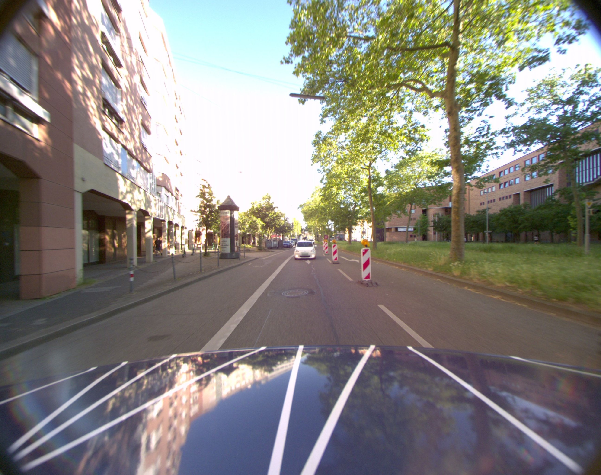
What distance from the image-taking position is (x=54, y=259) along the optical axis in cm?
586

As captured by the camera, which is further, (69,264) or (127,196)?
(127,196)

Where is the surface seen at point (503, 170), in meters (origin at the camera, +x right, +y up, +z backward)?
(54.25, 18.63, -56.73)

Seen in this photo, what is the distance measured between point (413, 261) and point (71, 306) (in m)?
13.2

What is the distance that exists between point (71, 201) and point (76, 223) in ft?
2.53

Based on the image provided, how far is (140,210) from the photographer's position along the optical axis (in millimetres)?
12625

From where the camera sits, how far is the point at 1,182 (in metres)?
5.12

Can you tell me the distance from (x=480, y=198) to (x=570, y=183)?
65536 millimetres

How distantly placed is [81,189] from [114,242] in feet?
31.6

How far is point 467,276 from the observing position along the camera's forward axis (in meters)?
7.12

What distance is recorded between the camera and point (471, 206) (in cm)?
7171

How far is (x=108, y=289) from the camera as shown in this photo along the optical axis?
715 centimetres

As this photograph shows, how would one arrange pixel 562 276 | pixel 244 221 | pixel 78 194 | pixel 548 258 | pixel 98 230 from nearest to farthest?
pixel 562 276 → pixel 78 194 → pixel 548 258 → pixel 98 230 → pixel 244 221

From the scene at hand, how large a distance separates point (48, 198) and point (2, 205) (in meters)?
4.04

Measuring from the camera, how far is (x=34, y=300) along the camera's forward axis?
209 inches

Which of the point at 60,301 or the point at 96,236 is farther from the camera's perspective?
the point at 96,236

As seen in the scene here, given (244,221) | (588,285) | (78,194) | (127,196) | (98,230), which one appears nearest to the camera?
(588,285)

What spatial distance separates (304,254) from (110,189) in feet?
37.5

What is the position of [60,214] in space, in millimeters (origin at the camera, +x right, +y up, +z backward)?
(-6973, 729, -6097)

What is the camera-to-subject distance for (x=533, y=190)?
161ft

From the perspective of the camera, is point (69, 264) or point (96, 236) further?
point (96, 236)

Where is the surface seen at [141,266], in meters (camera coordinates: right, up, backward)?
(-9.96, -1.66, -13.10)

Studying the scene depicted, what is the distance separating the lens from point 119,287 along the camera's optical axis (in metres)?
7.49
